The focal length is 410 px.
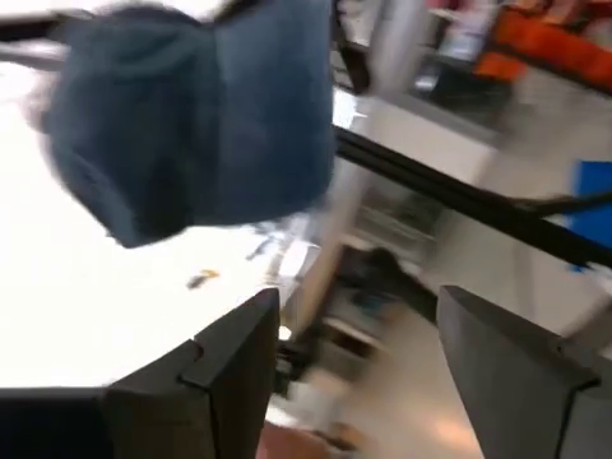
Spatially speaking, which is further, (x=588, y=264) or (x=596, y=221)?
(x=596, y=221)

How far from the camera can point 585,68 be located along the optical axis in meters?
2.070

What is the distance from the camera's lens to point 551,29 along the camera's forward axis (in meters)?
2.056

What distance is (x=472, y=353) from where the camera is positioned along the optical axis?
0.085 m

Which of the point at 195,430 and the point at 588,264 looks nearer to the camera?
the point at 195,430

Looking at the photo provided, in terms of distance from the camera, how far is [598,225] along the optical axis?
2.099 m

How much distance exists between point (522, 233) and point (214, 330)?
606mm

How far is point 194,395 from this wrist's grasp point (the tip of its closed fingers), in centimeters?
6.1

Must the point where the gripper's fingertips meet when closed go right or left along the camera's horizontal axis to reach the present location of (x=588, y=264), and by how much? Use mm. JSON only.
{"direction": "right", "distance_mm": 387}

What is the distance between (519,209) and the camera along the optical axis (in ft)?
1.901

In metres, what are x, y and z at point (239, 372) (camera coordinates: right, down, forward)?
(-0.011, 0.024, 0.069)

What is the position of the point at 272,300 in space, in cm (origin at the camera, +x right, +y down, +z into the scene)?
(-0.8, 1.6, 9.4)

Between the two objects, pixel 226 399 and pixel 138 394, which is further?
pixel 226 399

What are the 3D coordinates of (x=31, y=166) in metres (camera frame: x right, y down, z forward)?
(-1.606, -0.369, 2.439)

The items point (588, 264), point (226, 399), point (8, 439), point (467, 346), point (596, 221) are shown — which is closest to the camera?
point (8, 439)

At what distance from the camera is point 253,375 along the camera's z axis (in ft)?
0.254

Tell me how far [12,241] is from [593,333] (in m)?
2.862

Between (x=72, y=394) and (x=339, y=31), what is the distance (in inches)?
11.99

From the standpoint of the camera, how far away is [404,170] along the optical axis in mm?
620

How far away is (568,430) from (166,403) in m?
0.055

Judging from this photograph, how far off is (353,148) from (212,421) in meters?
0.605

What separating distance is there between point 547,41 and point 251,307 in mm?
2576

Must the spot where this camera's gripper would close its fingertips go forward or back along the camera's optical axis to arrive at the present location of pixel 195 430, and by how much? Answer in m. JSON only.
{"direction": "back", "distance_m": 0.056}

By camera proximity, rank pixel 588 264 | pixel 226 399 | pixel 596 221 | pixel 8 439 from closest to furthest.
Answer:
pixel 8 439 < pixel 226 399 < pixel 588 264 < pixel 596 221

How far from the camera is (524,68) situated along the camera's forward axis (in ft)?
7.519

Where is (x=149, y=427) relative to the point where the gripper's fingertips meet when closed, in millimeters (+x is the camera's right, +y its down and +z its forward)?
(-30, 1, -67)

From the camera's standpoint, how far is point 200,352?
6.9cm
